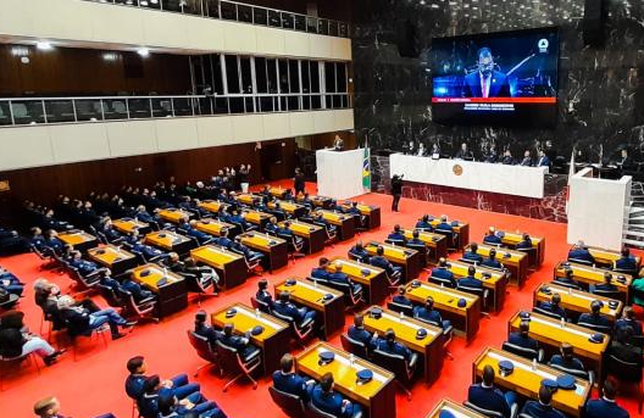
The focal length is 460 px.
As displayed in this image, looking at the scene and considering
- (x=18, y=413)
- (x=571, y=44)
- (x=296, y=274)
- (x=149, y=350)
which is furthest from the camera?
(x=571, y=44)

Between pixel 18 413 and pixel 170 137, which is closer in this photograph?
pixel 18 413

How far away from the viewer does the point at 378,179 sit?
67.2 ft

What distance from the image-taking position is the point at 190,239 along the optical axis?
1291cm

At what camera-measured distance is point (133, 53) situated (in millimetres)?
19360

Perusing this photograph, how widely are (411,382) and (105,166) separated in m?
16.0

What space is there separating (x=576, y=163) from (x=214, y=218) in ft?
43.6

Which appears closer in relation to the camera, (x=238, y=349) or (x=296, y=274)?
(x=238, y=349)

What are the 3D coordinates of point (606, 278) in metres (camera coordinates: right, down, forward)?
(5.55, 1.36, 8.78)

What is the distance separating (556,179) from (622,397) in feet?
32.4

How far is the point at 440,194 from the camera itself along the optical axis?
1836cm

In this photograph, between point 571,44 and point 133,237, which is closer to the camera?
point 133,237

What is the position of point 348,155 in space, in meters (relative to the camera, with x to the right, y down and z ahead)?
(1.12, -2.27, 19.41)

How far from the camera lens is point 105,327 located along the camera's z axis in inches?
361

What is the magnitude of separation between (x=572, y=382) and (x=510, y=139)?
50.7ft

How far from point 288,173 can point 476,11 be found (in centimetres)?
1223

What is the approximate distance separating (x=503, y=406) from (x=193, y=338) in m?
4.67

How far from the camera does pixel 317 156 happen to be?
2018 centimetres

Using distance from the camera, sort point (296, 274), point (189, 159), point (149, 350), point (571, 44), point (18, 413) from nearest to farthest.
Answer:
1. point (18, 413)
2. point (149, 350)
3. point (296, 274)
4. point (571, 44)
5. point (189, 159)

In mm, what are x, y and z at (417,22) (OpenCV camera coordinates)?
(4476, -8708, 21424)

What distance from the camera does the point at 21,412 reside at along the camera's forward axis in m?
7.00

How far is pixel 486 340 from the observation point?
8396 millimetres

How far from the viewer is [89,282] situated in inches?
418
